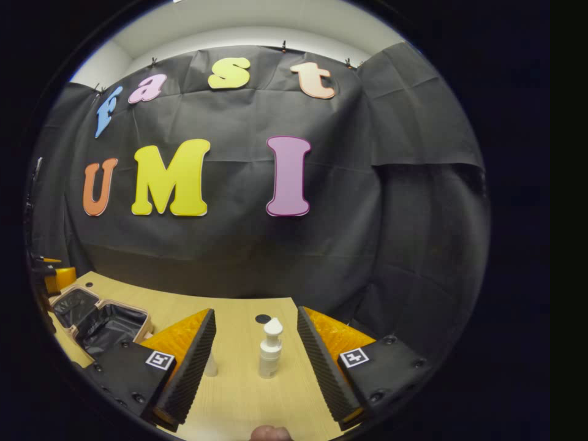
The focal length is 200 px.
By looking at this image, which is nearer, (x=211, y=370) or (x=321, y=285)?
(x=211, y=370)

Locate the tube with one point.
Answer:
[211,365]

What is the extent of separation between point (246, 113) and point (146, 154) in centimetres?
43.9

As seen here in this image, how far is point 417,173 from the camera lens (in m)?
0.689

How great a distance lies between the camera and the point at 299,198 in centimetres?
73.7

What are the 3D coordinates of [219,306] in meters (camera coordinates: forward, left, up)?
(0.668, 0.276, -0.375)

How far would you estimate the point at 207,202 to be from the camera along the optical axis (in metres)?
0.677

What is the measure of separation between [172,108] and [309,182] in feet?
2.200

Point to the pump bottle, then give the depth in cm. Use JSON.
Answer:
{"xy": [269, 357], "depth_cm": 32.2}

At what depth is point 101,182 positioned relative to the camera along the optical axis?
56.4 centimetres

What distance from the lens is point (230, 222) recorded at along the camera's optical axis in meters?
0.695

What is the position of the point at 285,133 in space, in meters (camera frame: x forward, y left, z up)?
(0.711, 0.017, 0.378)

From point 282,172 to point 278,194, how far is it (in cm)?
9.3

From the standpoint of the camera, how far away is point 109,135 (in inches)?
21.33

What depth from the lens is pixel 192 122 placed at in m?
0.633

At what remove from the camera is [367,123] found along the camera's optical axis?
823 millimetres

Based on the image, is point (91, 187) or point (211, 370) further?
point (91, 187)

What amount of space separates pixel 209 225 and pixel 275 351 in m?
0.538

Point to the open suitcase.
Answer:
(141, 326)
